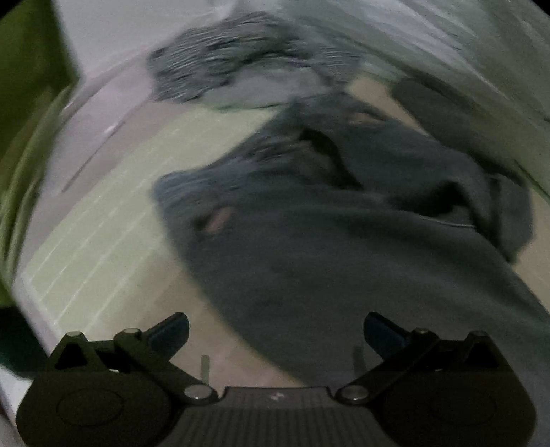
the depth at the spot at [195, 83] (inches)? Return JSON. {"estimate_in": 14.1}
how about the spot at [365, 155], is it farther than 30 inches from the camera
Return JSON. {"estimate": false}
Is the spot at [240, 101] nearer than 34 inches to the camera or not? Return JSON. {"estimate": true}
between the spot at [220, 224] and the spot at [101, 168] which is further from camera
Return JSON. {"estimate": "spot at [101, 168]"}
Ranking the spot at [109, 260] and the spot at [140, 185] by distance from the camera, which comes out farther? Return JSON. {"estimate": "spot at [140, 185]"}
